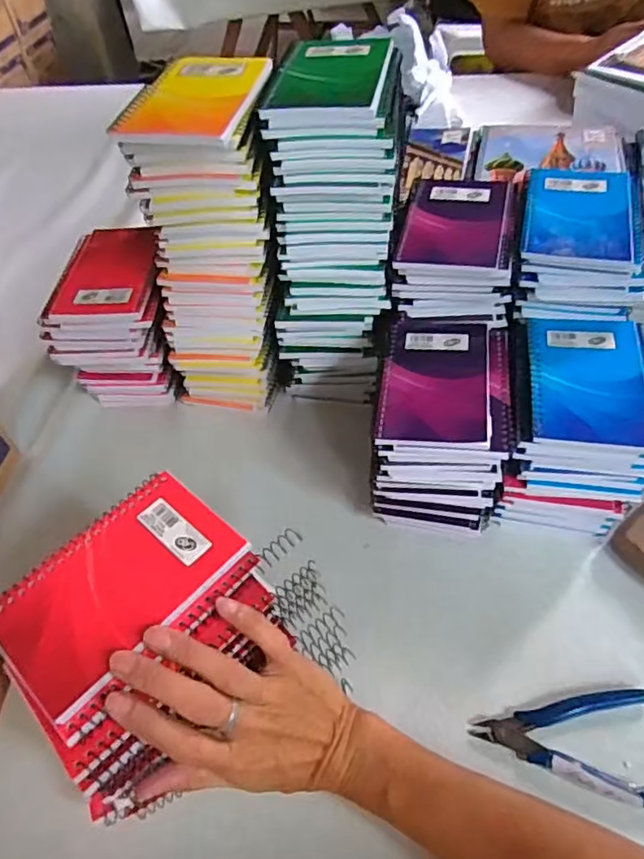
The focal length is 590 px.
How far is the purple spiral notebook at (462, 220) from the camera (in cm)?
49.6
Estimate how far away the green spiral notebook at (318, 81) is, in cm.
43.5
